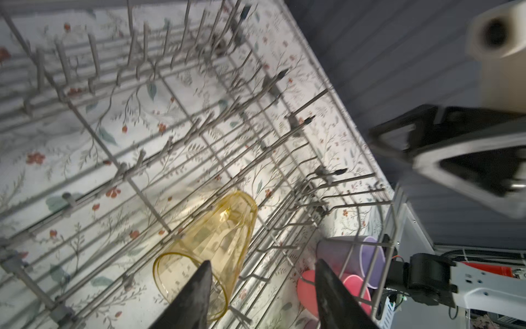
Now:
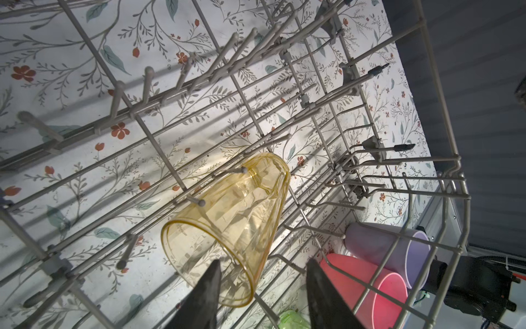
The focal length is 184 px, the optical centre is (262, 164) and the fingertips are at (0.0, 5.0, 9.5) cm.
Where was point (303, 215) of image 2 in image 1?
[273, 238]
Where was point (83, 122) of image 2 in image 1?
[83, 189]
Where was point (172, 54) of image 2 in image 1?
[153, 126]
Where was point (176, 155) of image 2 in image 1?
[160, 204]
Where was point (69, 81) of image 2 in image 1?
[72, 159]
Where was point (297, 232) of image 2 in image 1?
[271, 255]
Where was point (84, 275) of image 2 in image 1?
[85, 319]
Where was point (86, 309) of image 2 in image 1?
out of view
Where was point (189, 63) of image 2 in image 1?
[168, 131]
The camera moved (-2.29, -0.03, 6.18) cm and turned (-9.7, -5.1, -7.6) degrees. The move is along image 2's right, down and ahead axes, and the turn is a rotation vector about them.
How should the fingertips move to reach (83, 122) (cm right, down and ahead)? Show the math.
Match in image 1: (83, 189)
Lens distortion: small
Corrected for the turn = (83, 189) rotated by (9.7, 5.1, 7.6) degrees = (112, 136)
Shift in x = 112 − 83 = 29 px
Pixels from centre = 112 − 262 = -150 px
Depth = (focal length × move right − pixels from centre × move ahead) / shift = (184 × (-2.29) − (-150) × 6.18) / 29 = (-421.36 − (-927)) / 29 = 505.64 / 29 = 17.4 cm
Right of the camera ≈ -17.0 cm
Down from the camera ≈ -3.7 cm
From the fingertips = (right, down, depth) − fingertips = (-17.0, -3.7, 17.4) − (0.0, 5.0, 9.5) = (-17.0, -8.7, 7.9) cm
Between the fingers? no
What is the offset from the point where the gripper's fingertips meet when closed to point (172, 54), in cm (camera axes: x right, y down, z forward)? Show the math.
Match in image 1: (153, 126)
Lens distortion: small, but non-square pixels can throw off triangulation
Depth ≈ 21.7 cm
Right of the camera ≈ -10.7 cm
Down from the camera ≈ -12.1 cm
From the fingertips = (right, down, depth) − fingertips = (-10.7, -12.1, 21.7) − (0.0, 5.0, 9.5) = (-10.7, -17.1, 12.2) cm
Between the fingers? no
